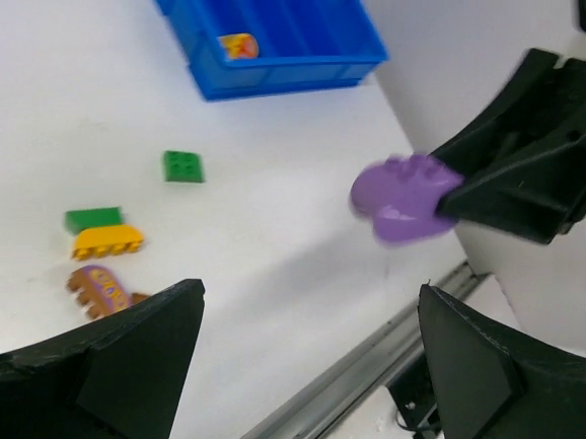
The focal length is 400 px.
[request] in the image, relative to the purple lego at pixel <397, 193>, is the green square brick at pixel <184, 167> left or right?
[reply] left
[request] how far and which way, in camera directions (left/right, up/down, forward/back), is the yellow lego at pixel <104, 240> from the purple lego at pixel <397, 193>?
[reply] left: 0.251 m, down: 0.023 m, forward: 0.170 m
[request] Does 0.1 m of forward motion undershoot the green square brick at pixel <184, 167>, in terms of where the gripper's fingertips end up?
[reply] yes
